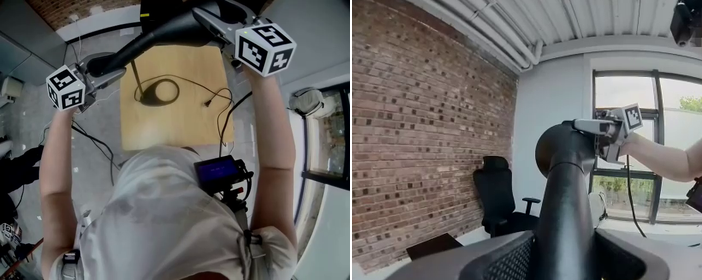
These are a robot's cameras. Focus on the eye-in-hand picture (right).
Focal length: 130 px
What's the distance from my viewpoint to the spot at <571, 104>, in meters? About 1.62 m.
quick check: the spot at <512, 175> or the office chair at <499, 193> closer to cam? The office chair at <499, 193>.
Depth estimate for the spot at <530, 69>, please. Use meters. About 2.12 m.
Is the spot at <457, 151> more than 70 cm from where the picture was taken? Yes.
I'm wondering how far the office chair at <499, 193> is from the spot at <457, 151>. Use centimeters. About 63 cm.
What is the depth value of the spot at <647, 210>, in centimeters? About 105 cm.
